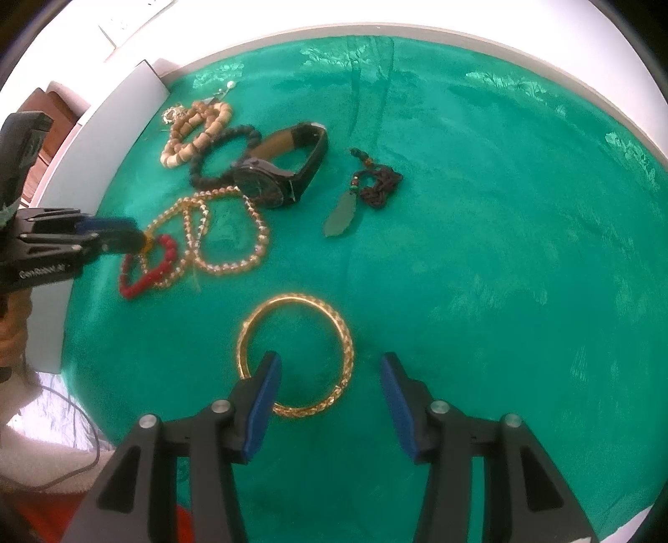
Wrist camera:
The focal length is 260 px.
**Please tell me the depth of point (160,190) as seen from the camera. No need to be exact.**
Roughly 20 cm.

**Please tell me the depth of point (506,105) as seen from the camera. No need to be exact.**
Roughly 15 cm.

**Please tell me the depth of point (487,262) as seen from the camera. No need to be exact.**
Roughly 13 cm.

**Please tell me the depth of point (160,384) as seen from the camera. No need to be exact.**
Roughly 15 cm.

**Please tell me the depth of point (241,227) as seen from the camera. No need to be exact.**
Roughly 17 cm.

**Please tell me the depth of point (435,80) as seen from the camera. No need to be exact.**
Roughly 17 cm.

